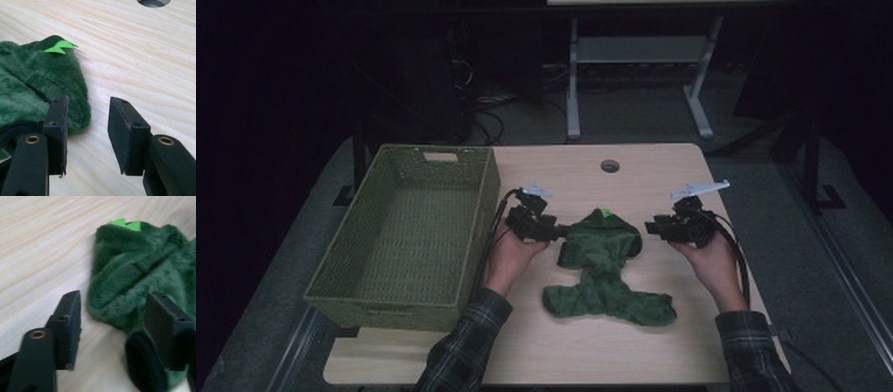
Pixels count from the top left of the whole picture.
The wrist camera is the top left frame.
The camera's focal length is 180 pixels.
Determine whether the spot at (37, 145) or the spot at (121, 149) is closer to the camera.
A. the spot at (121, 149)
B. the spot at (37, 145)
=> B. the spot at (37, 145)
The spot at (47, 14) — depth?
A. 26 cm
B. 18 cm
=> A. 26 cm
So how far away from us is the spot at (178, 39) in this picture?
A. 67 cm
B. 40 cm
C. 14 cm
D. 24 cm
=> D. 24 cm
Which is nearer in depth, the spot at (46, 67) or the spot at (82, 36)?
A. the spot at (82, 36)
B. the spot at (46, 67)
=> B. the spot at (46, 67)
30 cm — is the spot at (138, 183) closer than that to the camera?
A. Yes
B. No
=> A. Yes
